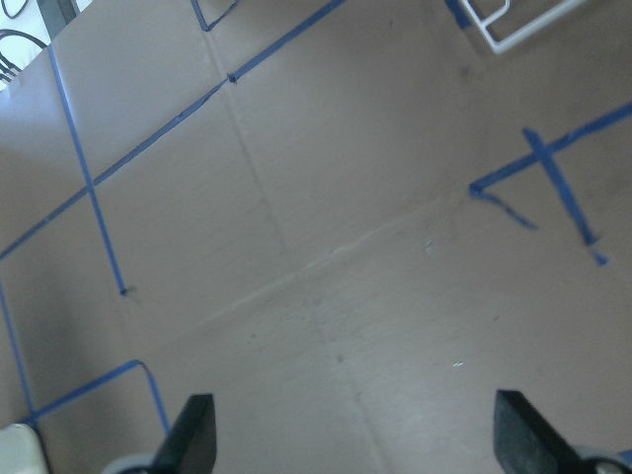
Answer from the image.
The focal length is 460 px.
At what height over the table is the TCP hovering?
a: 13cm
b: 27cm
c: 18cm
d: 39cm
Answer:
b
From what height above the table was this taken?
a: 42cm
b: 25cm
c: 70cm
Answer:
a
